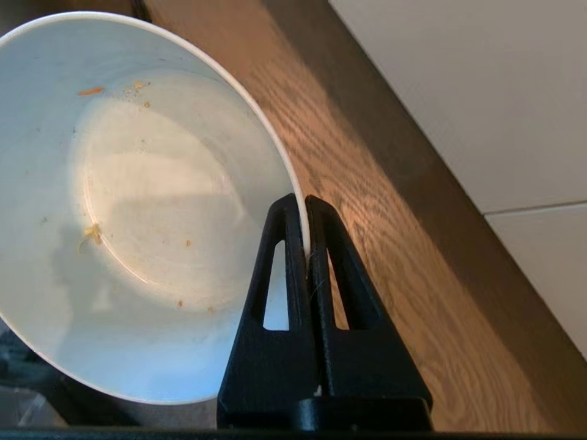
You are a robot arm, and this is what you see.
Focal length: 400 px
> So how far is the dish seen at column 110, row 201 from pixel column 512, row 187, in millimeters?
About 472 millimeters
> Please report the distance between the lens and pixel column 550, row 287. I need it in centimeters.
About 55.2 centimeters
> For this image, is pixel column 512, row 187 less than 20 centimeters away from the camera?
No
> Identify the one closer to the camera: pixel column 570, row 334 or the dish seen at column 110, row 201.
The dish seen at column 110, row 201
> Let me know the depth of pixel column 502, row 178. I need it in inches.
About 19.5 inches
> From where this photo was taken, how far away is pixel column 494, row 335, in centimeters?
About 70.2 centimeters
